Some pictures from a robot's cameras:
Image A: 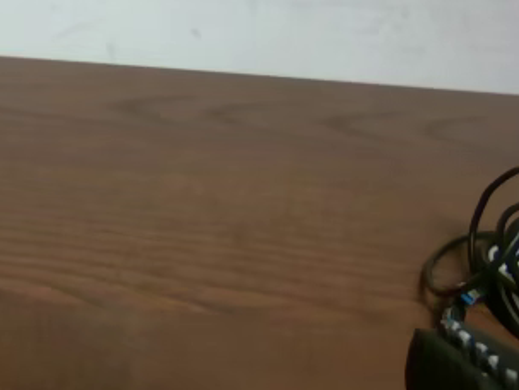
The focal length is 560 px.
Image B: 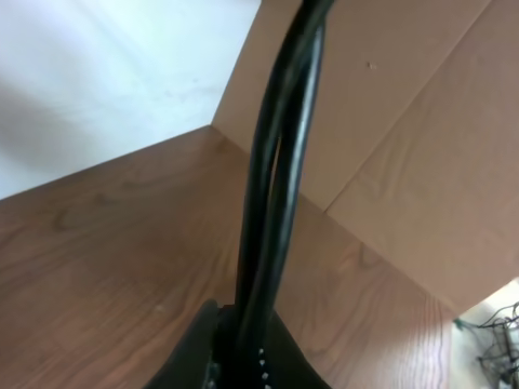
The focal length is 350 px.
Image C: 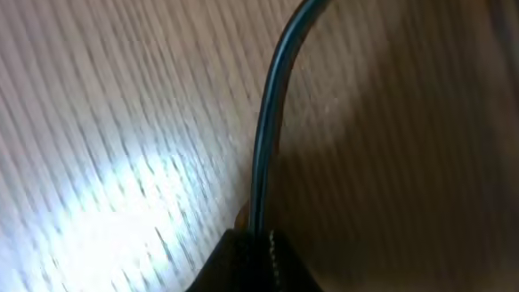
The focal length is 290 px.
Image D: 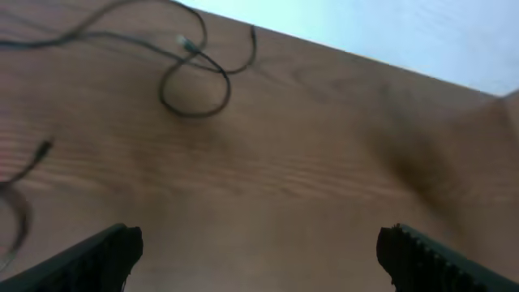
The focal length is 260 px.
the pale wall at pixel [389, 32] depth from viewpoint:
58.2cm
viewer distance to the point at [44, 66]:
35.5cm
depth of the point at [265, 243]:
38.5cm
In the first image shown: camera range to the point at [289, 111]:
51.9cm
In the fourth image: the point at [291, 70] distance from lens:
53.5cm
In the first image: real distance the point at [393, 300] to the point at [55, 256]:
19.9cm
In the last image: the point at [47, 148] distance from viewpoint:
32.1cm
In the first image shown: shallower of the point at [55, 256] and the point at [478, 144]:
the point at [55, 256]
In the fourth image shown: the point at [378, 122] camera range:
58.2cm
